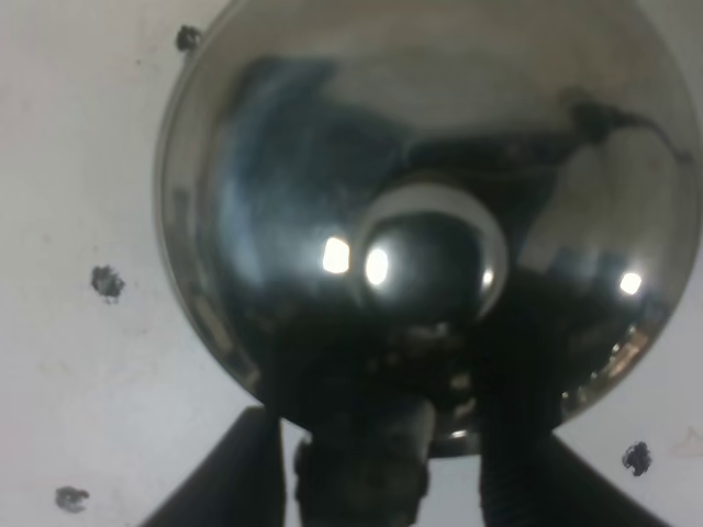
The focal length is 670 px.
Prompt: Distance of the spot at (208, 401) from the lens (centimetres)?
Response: 19.6

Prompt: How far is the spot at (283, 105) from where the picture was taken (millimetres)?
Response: 165

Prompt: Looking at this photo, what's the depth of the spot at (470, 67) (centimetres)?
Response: 16.1

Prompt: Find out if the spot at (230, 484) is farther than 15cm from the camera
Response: no

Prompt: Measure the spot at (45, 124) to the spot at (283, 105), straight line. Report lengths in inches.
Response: 2.7

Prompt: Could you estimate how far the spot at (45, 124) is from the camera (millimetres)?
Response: 183

